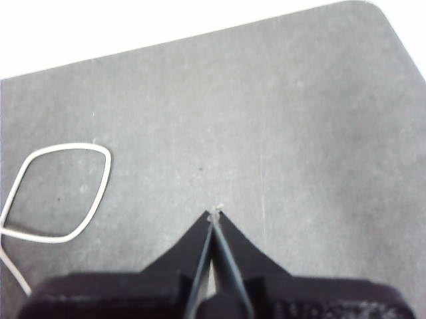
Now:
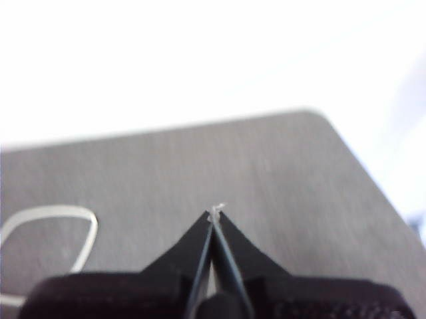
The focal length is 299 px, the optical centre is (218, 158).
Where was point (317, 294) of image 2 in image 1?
on the gripper
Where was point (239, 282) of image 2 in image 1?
on the gripper
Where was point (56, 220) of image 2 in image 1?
[70, 155]
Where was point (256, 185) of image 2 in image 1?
[285, 109]
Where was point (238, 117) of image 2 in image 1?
[267, 16]
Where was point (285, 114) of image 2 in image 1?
[329, 8]
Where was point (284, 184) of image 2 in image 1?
[319, 107]
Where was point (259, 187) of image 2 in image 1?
[289, 112]
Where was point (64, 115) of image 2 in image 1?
[59, 31]
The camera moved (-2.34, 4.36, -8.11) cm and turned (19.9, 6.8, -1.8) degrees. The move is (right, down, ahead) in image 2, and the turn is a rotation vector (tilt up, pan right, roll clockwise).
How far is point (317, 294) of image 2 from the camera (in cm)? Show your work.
Match in image 1: it moves with the camera, so can't triangulate
Depth ≈ 5.5 cm
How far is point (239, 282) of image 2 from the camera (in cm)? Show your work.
Match in image 1: it moves with the camera, so can't triangulate
Depth ≈ 7.8 cm
